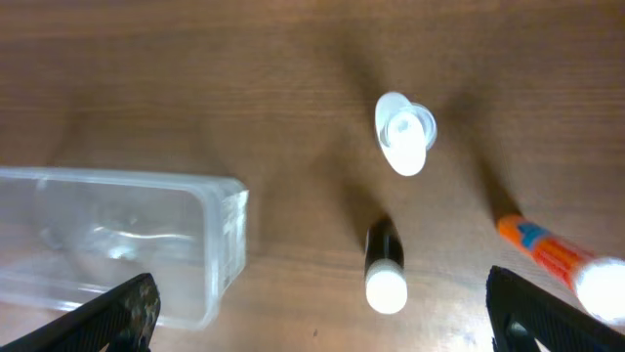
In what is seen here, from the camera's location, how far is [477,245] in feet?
1.066

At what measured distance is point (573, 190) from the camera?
0.304 meters

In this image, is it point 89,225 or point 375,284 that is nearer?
point 375,284

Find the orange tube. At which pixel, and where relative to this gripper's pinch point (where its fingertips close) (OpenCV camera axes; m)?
[557, 264], offset (0.174, 0.028, 0.125)

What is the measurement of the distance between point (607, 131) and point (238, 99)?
368 mm

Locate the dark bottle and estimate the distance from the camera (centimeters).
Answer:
(383, 264), 24.5 centimeters

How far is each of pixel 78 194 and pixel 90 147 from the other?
65 mm

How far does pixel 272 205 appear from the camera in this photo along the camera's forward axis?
36.2 centimetres

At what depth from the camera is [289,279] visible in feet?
1.205

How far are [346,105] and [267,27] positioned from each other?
121mm

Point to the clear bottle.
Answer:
(402, 138)

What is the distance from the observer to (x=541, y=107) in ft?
0.991

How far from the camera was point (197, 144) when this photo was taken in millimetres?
372

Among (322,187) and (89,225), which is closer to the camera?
(322,187)

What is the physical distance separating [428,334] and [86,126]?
480 mm

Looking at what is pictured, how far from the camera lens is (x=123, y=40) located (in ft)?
1.242

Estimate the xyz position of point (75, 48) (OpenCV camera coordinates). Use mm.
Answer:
(-293, -158, 392)

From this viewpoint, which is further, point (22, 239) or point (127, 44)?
point (22, 239)

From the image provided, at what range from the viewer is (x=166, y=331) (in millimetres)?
409

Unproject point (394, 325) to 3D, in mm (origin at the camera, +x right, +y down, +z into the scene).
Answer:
(94, 166, 350)
